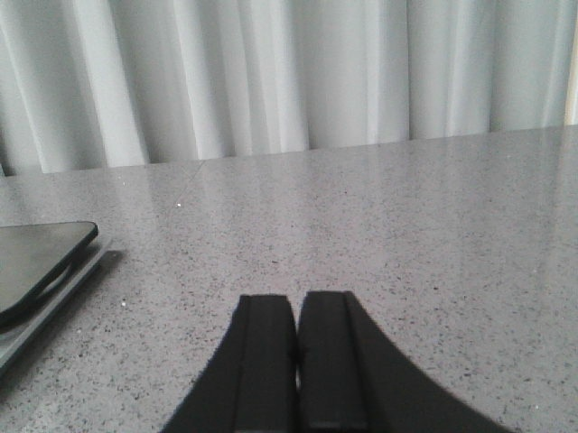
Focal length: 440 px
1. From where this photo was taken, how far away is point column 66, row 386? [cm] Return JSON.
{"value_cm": 25.2}
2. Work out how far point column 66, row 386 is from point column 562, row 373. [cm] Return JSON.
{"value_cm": 26.5}
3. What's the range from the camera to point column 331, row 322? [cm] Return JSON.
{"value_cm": 9.6}
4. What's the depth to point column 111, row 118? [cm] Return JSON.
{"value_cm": 69.8}
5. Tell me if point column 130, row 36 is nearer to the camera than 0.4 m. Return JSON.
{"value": false}
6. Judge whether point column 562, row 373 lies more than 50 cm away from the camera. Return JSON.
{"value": false}
